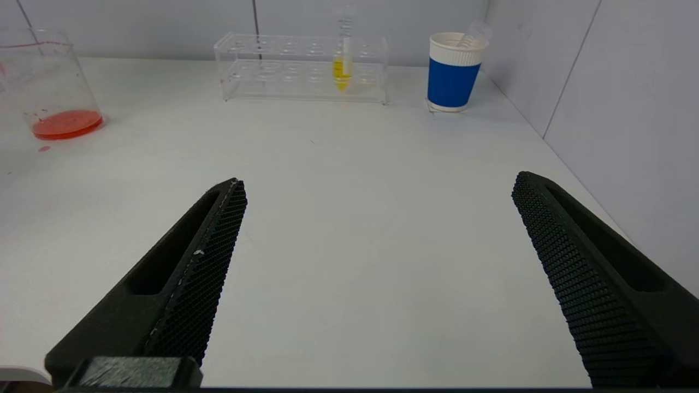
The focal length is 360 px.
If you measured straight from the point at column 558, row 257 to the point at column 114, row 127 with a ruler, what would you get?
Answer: Roughly 50.3 cm.
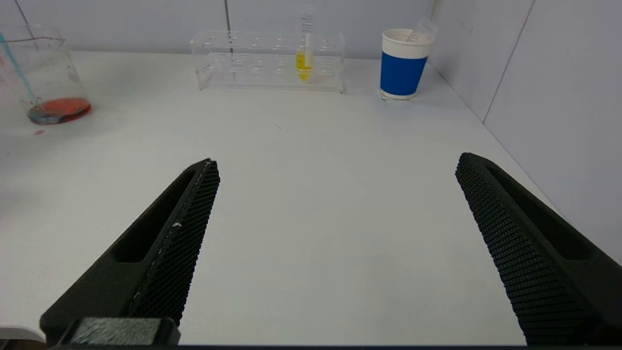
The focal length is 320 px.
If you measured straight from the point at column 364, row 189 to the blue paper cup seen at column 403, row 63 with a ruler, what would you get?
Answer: Roughly 23.7 cm.
